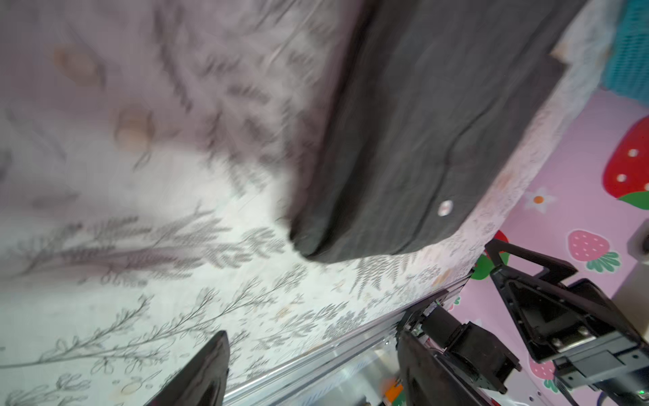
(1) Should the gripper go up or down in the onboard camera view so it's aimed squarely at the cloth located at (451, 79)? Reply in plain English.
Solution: In the gripper's camera frame, the direction toward the cloth located at (451, 79) is up.
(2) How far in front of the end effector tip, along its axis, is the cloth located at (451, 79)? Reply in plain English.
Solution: The remaining forward travel before the fingers are even with the cloth located at (451, 79) is 6.1 cm.
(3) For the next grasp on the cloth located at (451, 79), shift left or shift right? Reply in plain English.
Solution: Relative to the end effector, the cloth located at (451, 79) falls on the right.
